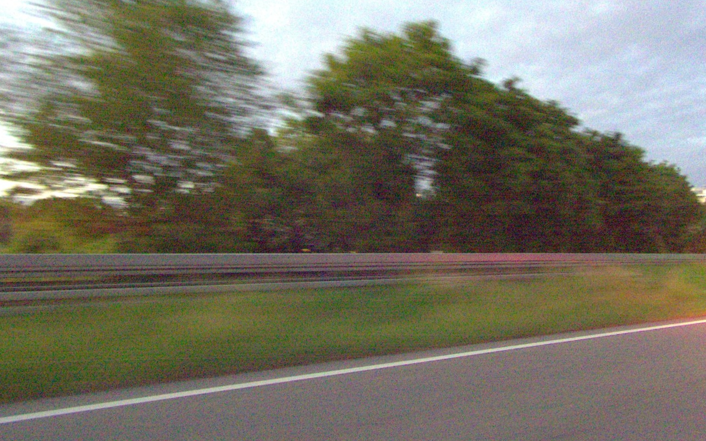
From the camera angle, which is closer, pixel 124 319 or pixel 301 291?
pixel 124 319

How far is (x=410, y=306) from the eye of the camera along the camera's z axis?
8.52 metres

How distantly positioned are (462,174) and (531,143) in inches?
236

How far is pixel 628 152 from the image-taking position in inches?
1303

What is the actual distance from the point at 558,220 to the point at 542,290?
3012cm

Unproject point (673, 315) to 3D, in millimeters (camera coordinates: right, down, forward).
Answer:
(6438, 1842, 9619)

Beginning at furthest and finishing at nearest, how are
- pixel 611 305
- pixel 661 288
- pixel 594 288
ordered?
1. pixel 661 288
2. pixel 594 288
3. pixel 611 305

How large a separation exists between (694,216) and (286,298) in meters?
41.7

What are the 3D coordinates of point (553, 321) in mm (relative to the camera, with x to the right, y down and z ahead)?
(3335, 1630, 7955)

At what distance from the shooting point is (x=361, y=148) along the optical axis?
2570 cm

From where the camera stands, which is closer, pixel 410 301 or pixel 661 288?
pixel 410 301

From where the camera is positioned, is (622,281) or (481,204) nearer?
(622,281)

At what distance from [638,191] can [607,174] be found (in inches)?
96.1

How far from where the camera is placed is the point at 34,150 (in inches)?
722

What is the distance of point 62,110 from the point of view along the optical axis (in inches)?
619

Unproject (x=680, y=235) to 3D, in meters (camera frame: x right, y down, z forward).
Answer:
(28.85, 1.27, 42.45)

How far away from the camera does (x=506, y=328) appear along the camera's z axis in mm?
7328

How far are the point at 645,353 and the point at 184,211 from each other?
73.1ft

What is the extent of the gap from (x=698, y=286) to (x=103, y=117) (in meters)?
17.5

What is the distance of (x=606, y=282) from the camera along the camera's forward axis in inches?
429

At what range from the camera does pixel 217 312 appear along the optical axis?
668cm

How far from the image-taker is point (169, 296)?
7161mm

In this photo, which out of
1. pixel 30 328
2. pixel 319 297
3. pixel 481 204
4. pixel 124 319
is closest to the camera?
pixel 30 328
